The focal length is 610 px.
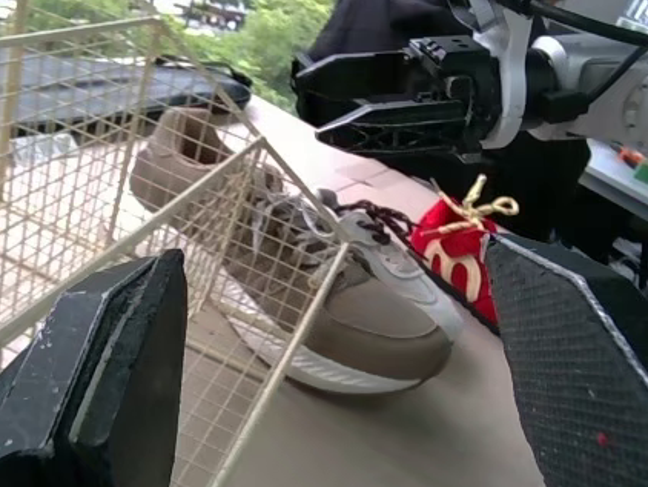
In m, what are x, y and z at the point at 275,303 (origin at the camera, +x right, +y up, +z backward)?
(-0.029, -0.036, -0.370)

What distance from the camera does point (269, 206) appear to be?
14.50 inches

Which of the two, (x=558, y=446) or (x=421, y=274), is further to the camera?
(x=421, y=274)

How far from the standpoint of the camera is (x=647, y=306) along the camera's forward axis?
0.074 metres

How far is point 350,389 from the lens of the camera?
0.366m

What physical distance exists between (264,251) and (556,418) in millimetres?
301

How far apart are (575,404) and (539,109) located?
1.022 ft

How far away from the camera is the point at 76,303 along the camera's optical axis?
0.073 meters

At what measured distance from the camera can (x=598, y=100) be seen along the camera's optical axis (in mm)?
365

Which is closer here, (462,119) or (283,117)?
(462,119)

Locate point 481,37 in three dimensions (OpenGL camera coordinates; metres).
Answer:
(0.088, 0.116, -0.343)

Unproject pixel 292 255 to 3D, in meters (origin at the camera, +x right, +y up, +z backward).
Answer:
(-0.019, -0.007, -0.370)

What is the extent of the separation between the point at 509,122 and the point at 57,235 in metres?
0.276

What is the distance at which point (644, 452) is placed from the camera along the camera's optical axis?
65mm

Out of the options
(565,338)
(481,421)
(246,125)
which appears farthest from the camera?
(481,421)

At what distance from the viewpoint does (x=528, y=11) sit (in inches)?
12.79

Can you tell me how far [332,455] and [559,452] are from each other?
0.902 ft

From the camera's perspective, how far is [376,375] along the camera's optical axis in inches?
14.23

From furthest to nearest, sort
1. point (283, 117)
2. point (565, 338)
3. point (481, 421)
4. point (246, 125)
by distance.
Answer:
point (283, 117) → point (481, 421) → point (246, 125) → point (565, 338)

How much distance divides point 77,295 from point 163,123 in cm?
34.9

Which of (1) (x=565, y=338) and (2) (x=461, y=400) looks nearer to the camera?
(1) (x=565, y=338)

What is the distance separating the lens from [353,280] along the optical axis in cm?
38.4
